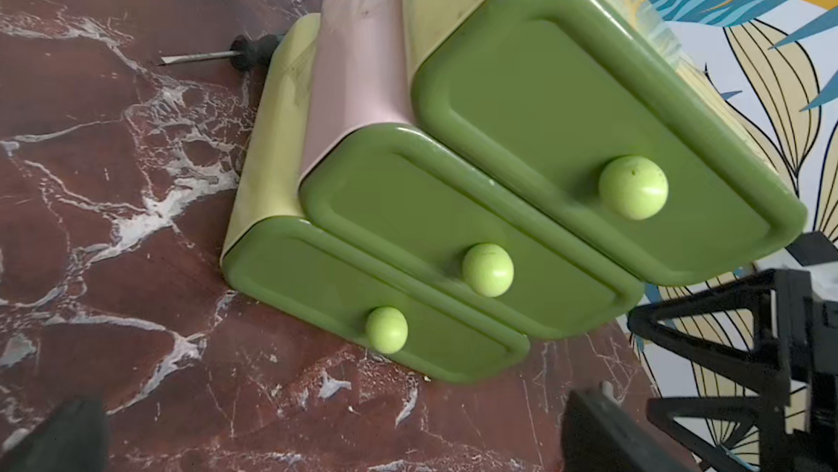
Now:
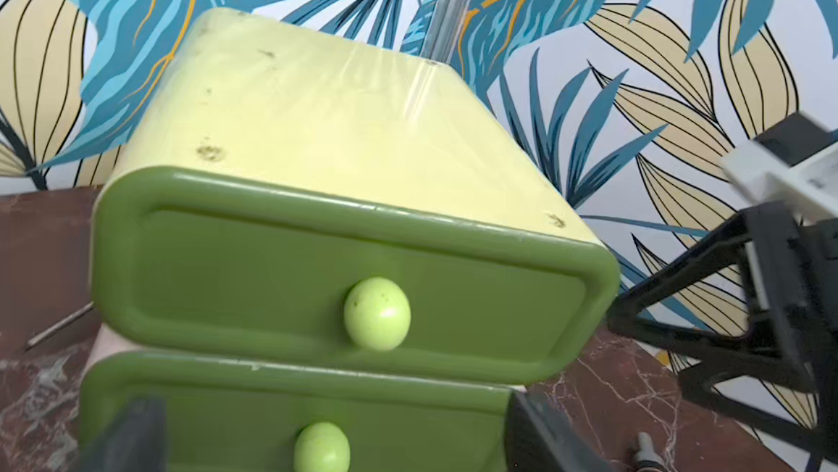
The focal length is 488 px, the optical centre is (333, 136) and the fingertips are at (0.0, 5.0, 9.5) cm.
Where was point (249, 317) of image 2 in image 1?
[522, 146]
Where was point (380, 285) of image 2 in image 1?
[653, 166]
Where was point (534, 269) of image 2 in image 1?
[748, 203]
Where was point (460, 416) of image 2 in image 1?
[590, 282]
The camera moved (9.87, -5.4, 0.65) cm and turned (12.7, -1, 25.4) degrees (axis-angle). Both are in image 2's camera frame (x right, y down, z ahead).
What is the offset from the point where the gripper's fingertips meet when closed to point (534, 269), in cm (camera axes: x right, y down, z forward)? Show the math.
Same point in image 1: (748, 203)
Lens distortion: small
Without the rotation = (748, 203) rotated by (-12.7, 1, -25.4) degrees = (780, 119)
Parallax in x = 780 - 534 = 246 px
Pixels from centre = 780 - 333 = 447 px
Depth = (focal length × move right - pixels from centre × move ahead) / parallax = (488 × 9.87 - 447 × 0.65) / 246 = (4816.56 - 290.55) / 246 = 4526.01 / 246 = 18.4 cm
Right of the camera ≈ 7.6 cm
Down from the camera ≈ 4.7 cm
From the fingertips = (right, down, depth) - fingertips = (7.6, 4.7, 18.4) - (0.0, 5.0, 9.5) = (7.6, -0.3, 8.9) cm
Between the fingers? no
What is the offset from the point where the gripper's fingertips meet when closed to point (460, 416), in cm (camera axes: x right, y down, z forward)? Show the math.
Same point in image 1: (590, 282)
Lens distortion: small
Without the rotation = (590, 282) rotated by (-12.7, 1, -25.4) degrees = (684, 266)
Parallax in x = 684 - 460 = 224 px
Pixels from centre = 684 - 333 = 351 px
Depth = (focal length × move right - pixels from centre × move ahead) / parallax = (488 × 9.87 - 351 × 0.65) / 224 = (4816.56 - 228.15) / 224 = 4588.41 / 224 = 20.5 cm
Right of the camera ≈ 5.3 cm
Down from the camera ≈ 11.0 cm
From the fingertips = (right, down, depth) - fingertips = (5.3, 11.0, 20.5) - (0.0, 5.0, 9.5) = (5.3, 6.0, 11.0) cm
Between the fingers? no
